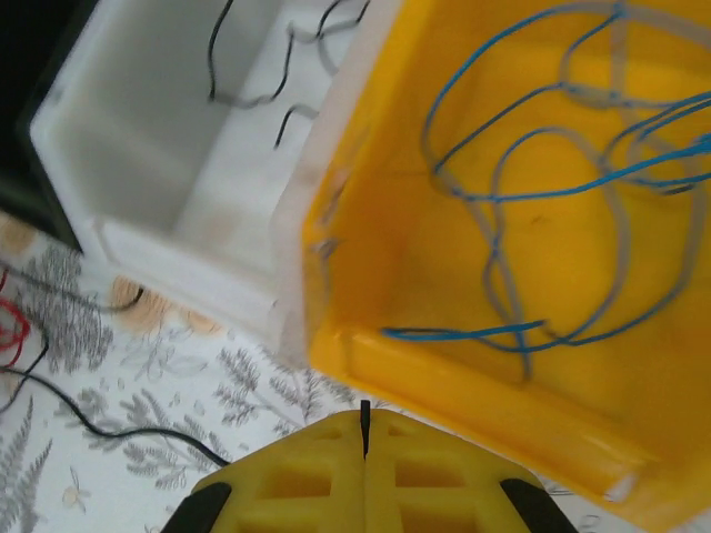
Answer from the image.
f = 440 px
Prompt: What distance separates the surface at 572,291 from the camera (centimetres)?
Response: 16.7 centimetres

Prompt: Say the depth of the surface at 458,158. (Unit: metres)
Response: 0.192 metres

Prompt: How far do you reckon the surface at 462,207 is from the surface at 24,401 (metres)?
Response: 0.248 metres

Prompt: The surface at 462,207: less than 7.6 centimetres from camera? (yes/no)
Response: no

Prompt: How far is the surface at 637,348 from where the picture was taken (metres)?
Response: 0.156 metres

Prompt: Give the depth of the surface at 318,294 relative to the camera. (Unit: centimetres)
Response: 13.1 centimetres

